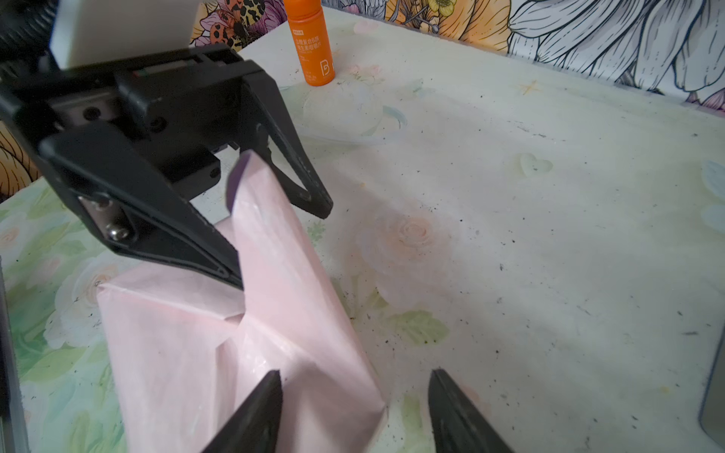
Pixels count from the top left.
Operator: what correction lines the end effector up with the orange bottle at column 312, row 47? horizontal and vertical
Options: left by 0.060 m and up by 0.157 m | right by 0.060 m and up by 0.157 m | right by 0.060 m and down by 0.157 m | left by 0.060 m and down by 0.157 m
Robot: left by 0.060 m and up by 0.157 m
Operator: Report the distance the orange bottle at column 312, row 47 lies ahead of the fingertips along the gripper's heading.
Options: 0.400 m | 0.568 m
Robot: 0.400 m
